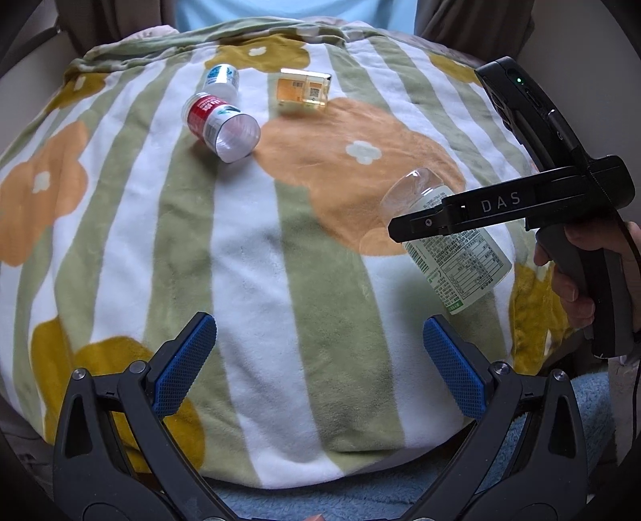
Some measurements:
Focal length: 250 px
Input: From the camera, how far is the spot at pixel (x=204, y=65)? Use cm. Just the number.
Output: 39.6
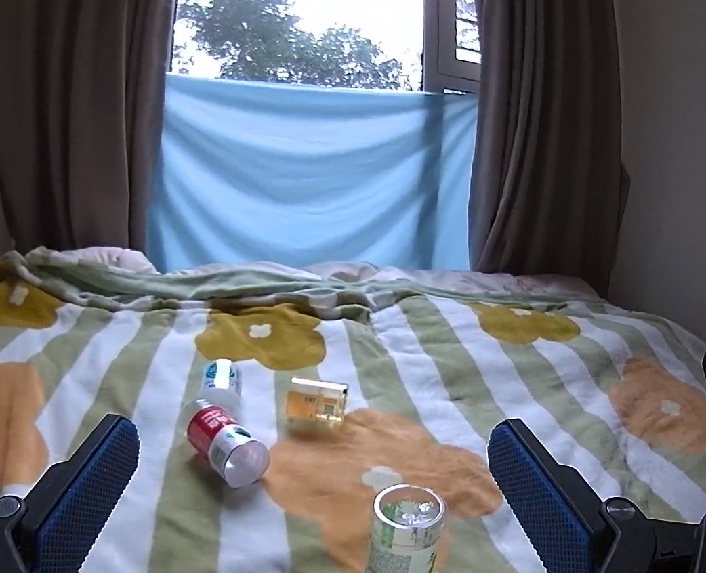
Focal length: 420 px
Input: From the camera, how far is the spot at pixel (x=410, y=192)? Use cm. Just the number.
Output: 139.8
